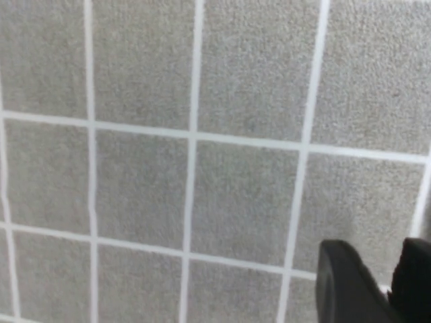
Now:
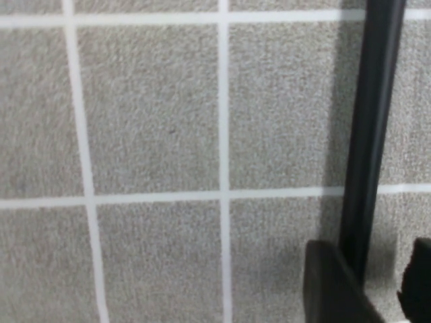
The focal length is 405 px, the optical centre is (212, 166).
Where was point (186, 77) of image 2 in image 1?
[420, 47]
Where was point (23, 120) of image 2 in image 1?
[267, 71]
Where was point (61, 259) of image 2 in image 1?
[267, 193]
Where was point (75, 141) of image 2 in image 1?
[305, 94]
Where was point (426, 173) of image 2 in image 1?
out of view
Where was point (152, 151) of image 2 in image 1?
[371, 111]
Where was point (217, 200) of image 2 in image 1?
[423, 165]
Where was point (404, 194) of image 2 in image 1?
out of view
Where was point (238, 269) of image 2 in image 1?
[427, 232]
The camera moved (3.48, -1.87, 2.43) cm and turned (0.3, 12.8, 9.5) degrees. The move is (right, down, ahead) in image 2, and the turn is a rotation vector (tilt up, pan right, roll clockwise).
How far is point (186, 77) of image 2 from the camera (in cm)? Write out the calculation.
Match in image 1: (420, 47)
Lens distortion: small
Corrected for the turn = (420, 47) rotated by (-0.3, -12.8, -9.5) degrees = (296, 35)
Shift in x = 296 - 186 = 110 px
Pixels from centre = 296 - 212 = 84 px
Depth = (focal length * move right - pixels from centre * move ahead) / shift = (405 * 3.48 - 84 * 2.43) / 110 = (1409.4 - 204.12) / 110 = 1205.28 / 110 = 11.0 cm
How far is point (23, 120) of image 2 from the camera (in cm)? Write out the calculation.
Match in image 1: (267, 71)
Lens distortion: small
Corrected for the turn = (267, 71) rotated by (-0.3, -12.8, -9.5) degrees = (160, 73)
Shift in x = 160 - 23 = 137 px
Pixels from centre = 160 - 212 = -52 px
Depth = (focal length * move right - pixels from centre * move ahead) / shift = (405 * 3.48 - (-52) * 2.43) / 137 = (1409.4 - (-126.36)) / 137 = 1535.76 / 137 = 11.2 cm
